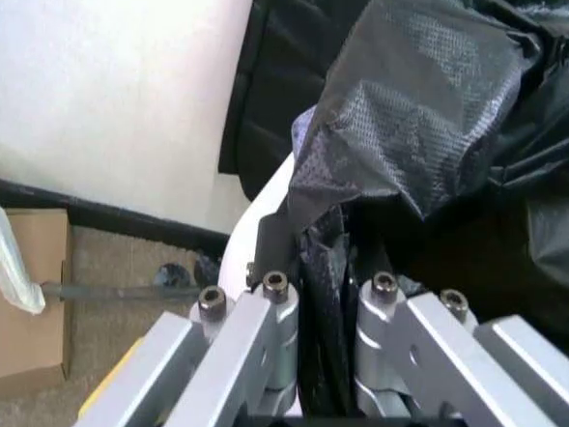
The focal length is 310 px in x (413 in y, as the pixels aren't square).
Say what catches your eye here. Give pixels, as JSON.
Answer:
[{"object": "bag", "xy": [412, 121]}, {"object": "white bin wall", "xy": [240, 250]}]

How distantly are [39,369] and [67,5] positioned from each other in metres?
0.329

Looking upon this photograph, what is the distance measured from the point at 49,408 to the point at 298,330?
48.3 centimetres

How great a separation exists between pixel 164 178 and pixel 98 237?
15.9 cm

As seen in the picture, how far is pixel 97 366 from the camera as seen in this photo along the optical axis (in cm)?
46.2

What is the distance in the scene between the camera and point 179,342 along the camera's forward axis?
0.071 meters

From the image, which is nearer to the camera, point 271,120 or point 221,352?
point 221,352

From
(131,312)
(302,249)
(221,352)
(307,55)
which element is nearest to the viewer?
(221,352)

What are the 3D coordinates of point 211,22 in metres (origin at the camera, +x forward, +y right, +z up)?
(0.365, -0.085, 0.168)

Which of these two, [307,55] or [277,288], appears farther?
[307,55]

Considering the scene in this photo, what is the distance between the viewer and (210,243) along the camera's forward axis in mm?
604

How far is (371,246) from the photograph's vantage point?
0.099 m

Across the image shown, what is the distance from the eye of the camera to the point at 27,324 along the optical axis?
1.320ft

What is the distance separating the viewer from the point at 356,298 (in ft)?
0.296

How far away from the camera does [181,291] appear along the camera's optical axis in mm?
556

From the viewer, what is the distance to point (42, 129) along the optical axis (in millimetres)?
434

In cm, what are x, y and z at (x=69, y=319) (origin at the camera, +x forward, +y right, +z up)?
(45.5, -31.4, -11.6)

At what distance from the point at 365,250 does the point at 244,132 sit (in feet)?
1.058
